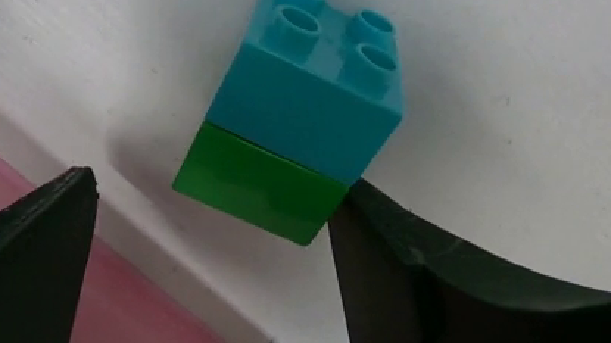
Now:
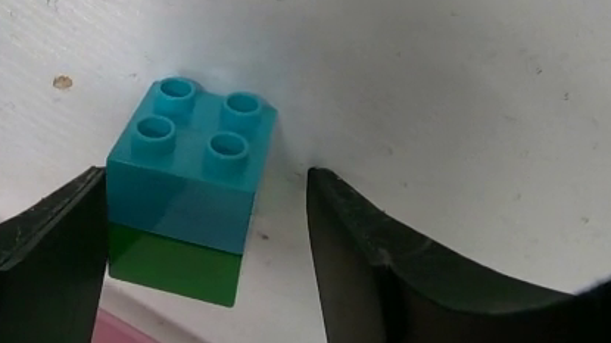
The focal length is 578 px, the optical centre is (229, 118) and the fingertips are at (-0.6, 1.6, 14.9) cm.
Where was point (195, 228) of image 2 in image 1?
[308, 143]
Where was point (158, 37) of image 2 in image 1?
out of view
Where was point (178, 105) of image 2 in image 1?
[311, 5]
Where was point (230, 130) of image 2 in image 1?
[372, 43]
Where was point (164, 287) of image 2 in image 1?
[232, 210]
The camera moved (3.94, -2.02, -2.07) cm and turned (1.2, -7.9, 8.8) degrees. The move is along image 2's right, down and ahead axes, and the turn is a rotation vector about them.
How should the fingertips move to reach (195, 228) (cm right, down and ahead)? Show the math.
Match in image 1: (308, 143)
Lens distortion: small
With the camera's turn undone = (308, 143) rotated by (-1.2, 7.9, -8.8) degrees = (395, 137)
Disparity in x = 395 − 195 = 200 px
Pixels from centre = 395 − 229 = 166 px
Depth = (focal length × move right − pixels from centre × move ahead) ÷ disparity = (578 × 3.94 − 166 × (-2.07)) ÷ 200 = (2277.32 − (-343.62)) ÷ 200 = 2620.94 ÷ 200 = 13.1 cm
Right of the camera = (x − centre x) × depth ÷ focal length = (195 − 229) × 13.1 ÷ 578 = -0.8 cm
Down from the camera = (y − centre y) × depth ÷ focal length = (228 − 118) × 13.1 ÷ 578 = 2.5 cm
From the fingertips = (right, down, depth) − fingertips = (-0.8, 2.5, 13.1) − (-0.6, 1.6, 14.9) = (-0.2, 0.9, -1.8) cm
Between the fingers? yes
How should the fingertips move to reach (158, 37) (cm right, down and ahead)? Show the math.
Match in image 1: out of view, so can't triangulate
Estimated depth ≈ 13.6 cm
Right of the camera = (x − centre x) × depth ÷ focal length = (158 − 229) × 13.6 ÷ 578 = -1.7 cm
Down from the camera = (y − centre y) × depth ÷ focal length = (37 − 118) × 13.6 ÷ 578 = -1.9 cm
From the fingertips = (right, down, depth) − fingertips = (-1.7, -1.9, 13.6) − (-0.6, 1.6, 14.9) = (-1.1, -3.5, -1.3) cm
Between the fingers? no
